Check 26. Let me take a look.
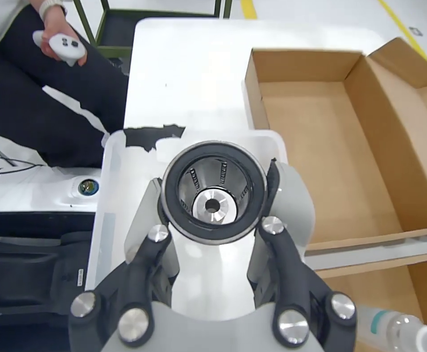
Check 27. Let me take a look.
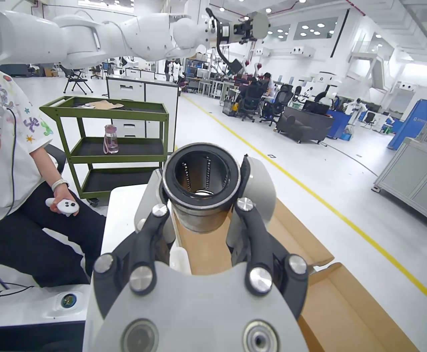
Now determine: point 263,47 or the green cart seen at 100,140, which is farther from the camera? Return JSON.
{"result": "point 263,47"}
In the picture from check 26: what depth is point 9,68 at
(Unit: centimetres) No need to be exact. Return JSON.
{"result_cm": 48}
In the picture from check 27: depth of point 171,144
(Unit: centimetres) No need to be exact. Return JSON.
{"result_cm": 213}
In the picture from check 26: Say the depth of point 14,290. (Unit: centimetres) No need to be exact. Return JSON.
{"result_cm": 50}
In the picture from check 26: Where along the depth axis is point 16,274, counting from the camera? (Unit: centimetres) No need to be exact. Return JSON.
{"result_cm": 52}
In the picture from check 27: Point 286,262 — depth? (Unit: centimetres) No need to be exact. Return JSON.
{"result_cm": 7}
